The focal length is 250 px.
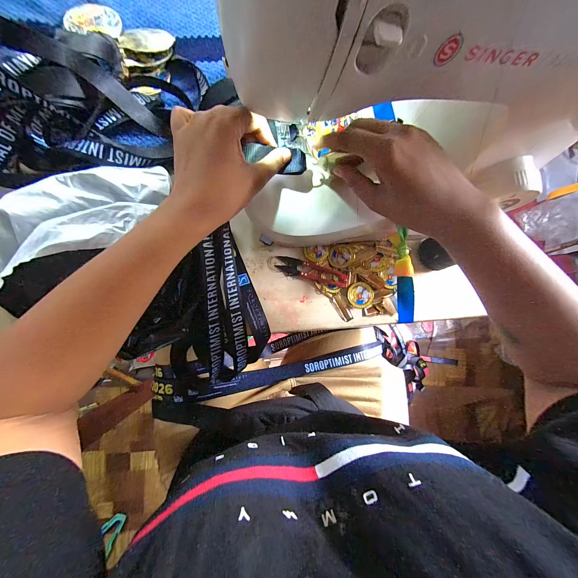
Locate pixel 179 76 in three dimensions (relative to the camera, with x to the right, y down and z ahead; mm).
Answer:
(-165, -321, 370)

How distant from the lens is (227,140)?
19.9 centimetres

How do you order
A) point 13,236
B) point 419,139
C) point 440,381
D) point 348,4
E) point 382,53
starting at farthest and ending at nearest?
point 440,381 > point 13,236 > point 419,139 > point 382,53 > point 348,4

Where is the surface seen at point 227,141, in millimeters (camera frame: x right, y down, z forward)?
(-50, -120, 199)

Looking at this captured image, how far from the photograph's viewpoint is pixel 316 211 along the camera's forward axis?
0.945ft

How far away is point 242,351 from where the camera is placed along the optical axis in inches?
13.25

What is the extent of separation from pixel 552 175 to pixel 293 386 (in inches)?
67.72

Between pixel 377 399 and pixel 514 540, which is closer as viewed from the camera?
pixel 514 540

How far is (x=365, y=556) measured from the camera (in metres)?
0.15

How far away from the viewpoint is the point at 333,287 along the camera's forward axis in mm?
358

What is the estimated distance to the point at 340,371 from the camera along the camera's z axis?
1.498ft

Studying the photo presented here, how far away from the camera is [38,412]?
181 millimetres

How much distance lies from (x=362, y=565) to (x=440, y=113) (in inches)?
15.11

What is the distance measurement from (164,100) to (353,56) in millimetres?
333

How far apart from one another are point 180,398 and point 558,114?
0.55 metres

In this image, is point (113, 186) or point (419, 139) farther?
point (113, 186)

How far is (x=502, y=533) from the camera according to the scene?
5.41 inches

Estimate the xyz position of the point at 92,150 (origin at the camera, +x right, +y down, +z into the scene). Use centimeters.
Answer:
(-21.7, -15.3, 27.1)

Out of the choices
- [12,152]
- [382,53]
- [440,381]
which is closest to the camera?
[382,53]

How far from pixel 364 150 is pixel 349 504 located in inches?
10.79

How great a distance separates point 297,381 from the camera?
444 mm

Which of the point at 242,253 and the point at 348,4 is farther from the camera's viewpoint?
the point at 242,253

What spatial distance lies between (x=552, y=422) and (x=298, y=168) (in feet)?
1.06
